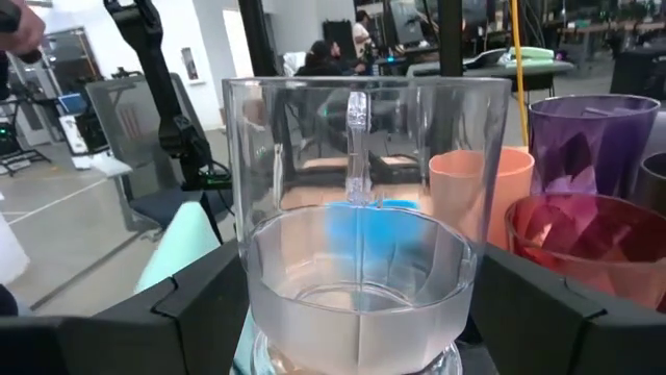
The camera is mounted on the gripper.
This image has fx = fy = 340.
1. 3 centimeters — is point (405, 298) closer than that to the camera? Return JSON.
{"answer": false}
2. Can you tell how far point (16, 288) is from the camera? (Unit: cm) Return JSON.
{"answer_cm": 213.6}
3. Say whether point (171, 309) is located less than 3 centimeters from the camera that shot this. Return JSON.
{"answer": false}
4. Tell me if point (575, 121) is nearer to the camera than 13 centimeters. Return JSON.
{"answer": false}
5. How far does point (69, 234) lie from the point of view of this shot? (Unit: cm) Return JSON.
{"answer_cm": 281.0}
6. How far into the scene is point (112, 238), counting from the camera? (Unit: cm) Return JSON.
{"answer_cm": 262.9}
7. How much distance separates the camera from point (165, 272)? (Unit: cm) Return JSON.
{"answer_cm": 17.2}
